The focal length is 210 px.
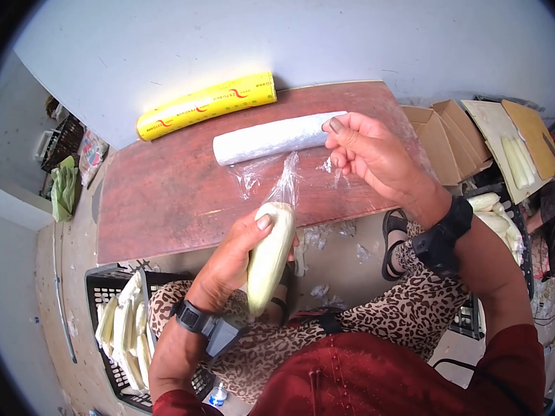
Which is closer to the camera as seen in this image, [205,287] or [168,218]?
[205,287]

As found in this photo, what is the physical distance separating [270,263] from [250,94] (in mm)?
414

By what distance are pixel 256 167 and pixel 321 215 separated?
0.558 ft

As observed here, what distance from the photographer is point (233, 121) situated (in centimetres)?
53.2

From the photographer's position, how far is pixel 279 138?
1.403 ft

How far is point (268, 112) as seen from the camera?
1.729ft

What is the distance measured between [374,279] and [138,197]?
0.772 meters

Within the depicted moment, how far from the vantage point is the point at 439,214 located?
18.6 cm

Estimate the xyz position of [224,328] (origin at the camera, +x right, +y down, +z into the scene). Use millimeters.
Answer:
(-70, 150, 233)

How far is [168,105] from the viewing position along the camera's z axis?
0.480 m

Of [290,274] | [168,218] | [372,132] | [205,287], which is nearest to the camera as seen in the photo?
[372,132]

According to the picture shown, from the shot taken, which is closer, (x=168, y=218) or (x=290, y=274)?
(x=168, y=218)

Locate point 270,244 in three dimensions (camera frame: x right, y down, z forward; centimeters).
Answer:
(-0.8, 4.1, 23.8)

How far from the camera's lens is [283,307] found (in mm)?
587

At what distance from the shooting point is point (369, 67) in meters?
0.500

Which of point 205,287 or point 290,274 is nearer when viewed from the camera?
point 205,287

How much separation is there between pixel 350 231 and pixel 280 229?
1.659ft

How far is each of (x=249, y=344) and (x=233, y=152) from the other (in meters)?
0.382

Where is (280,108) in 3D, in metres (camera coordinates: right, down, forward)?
(0.004, -0.264, 0.524)

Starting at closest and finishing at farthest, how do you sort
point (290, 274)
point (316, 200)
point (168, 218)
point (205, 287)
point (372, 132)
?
point (372, 132)
point (205, 287)
point (316, 200)
point (168, 218)
point (290, 274)

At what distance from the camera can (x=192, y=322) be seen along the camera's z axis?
0.751 ft

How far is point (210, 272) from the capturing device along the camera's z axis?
0.243 meters

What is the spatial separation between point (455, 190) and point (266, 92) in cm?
78.8
